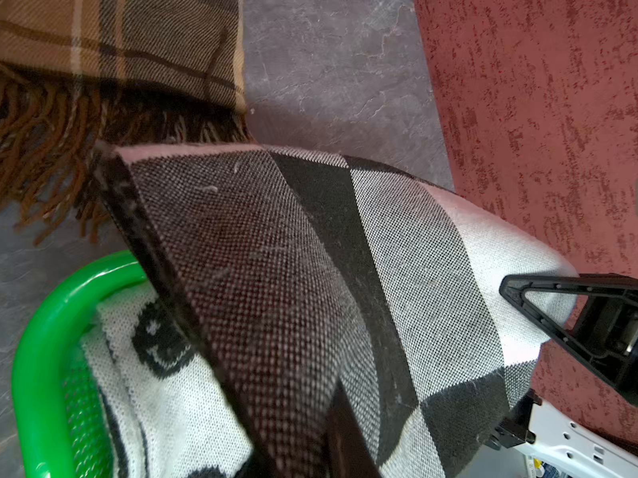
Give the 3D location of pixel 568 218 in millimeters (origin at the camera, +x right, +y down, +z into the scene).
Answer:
(483, -38, 534)

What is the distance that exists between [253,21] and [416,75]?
369 millimetres

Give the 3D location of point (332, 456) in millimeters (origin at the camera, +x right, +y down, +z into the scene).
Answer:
(3, 47, 62)

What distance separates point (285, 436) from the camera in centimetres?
6.6

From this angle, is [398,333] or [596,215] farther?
[596,215]

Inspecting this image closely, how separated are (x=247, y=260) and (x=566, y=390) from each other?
832mm

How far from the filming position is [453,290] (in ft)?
0.721

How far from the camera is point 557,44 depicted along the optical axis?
48.9 centimetres

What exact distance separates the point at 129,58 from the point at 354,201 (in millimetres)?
249

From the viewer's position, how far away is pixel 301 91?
396 mm

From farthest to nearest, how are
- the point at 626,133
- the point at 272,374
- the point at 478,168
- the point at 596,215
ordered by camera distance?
the point at 478,168 → the point at 596,215 → the point at 626,133 → the point at 272,374

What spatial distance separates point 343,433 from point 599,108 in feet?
2.192

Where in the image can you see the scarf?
[303, 269]

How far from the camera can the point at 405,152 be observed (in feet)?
1.732

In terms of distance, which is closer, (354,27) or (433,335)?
(433,335)

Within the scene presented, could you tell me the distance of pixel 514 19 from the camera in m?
0.525

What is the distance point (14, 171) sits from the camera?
21.3cm

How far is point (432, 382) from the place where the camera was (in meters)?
0.193
